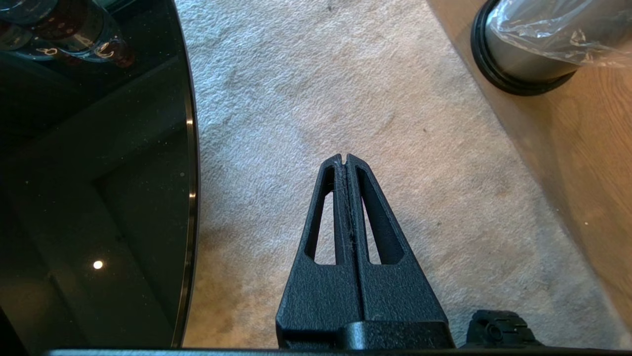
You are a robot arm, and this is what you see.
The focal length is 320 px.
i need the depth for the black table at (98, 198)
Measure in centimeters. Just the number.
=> 20.7
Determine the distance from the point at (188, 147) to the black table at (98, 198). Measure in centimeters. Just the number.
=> 6.6
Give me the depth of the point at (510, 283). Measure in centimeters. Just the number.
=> 64.4
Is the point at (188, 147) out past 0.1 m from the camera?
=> yep
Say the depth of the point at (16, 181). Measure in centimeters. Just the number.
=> 20.6
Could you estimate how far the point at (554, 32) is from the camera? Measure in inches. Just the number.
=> 17.2
